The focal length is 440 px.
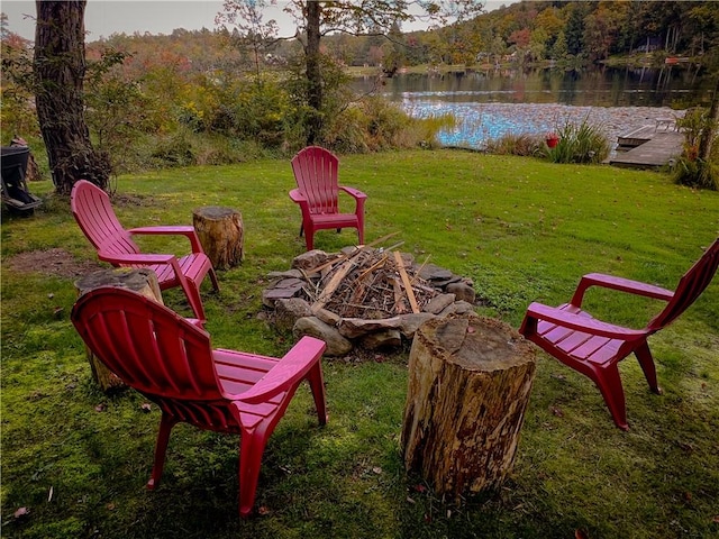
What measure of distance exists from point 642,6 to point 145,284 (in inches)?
1772

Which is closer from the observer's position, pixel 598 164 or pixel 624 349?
pixel 624 349

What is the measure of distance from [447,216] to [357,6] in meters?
5.90

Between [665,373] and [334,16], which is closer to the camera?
[665,373]

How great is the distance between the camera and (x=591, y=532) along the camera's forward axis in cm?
167

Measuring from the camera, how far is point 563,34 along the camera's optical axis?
139 feet

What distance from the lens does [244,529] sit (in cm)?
162

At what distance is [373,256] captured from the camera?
3.42 m

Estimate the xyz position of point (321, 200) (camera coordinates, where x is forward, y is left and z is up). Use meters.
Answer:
(4.55, 0.39, 0.72)

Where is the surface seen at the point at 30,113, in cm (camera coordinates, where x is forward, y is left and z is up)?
(488, 368, 174)

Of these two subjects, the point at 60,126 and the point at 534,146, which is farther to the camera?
the point at 534,146

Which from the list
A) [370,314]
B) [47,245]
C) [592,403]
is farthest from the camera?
[47,245]

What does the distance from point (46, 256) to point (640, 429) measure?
4.66 metres

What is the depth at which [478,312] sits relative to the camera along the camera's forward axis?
3.27m

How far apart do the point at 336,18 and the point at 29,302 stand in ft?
26.9

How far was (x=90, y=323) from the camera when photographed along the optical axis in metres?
1.36

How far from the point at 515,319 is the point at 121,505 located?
2.62 metres

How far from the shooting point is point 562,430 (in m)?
2.18

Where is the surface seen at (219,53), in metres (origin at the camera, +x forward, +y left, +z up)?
(10.36, 3.32, 5.14)

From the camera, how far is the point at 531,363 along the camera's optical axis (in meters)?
1.61

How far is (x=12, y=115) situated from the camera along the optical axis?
15.7 ft

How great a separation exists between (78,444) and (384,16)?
9584 mm

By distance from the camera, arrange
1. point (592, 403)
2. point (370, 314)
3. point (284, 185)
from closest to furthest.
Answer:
point (592, 403)
point (370, 314)
point (284, 185)
